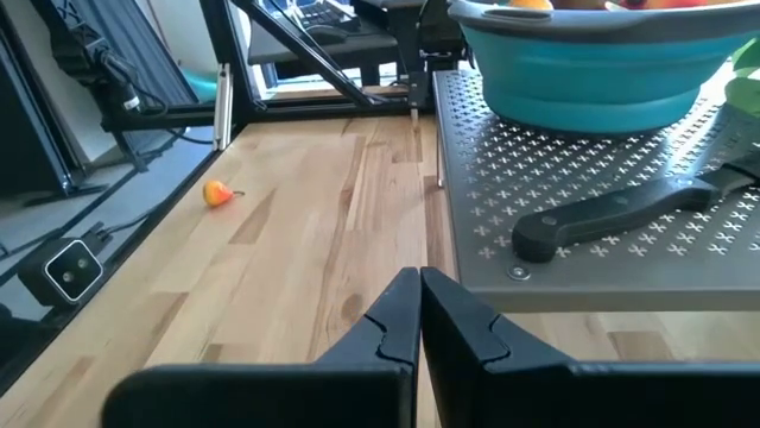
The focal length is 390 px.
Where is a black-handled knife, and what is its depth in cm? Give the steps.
Position in the image: (628, 214)
Endpoints: (626, 188), (637, 227)
Apparent size = √((637 - 626)² + (227 - 188)²) = 41 px
True size ≈ 1.9 cm
Distance from the camera = focal length × true size / apparent size = 390 × 1.9 / 41 = 18.1 cm
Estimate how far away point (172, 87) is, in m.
2.989
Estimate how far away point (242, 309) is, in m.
0.330
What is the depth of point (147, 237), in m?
0.428
